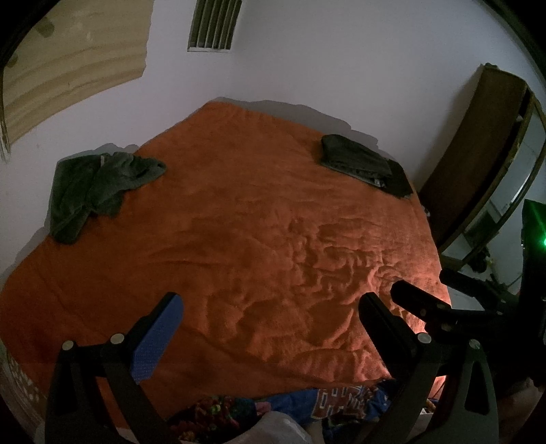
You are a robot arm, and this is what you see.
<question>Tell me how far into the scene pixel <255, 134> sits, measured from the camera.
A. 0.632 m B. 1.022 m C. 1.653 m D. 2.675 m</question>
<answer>B</answer>
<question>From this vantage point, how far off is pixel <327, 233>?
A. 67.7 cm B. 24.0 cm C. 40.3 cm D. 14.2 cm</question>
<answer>A</answer>
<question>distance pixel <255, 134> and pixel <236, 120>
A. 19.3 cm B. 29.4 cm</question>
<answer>A</answer>
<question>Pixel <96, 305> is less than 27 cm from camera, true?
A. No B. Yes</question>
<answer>A</answer>
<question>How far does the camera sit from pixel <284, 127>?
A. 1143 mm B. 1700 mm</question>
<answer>A</answer>
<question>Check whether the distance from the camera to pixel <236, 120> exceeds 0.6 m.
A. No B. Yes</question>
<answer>B</answer>
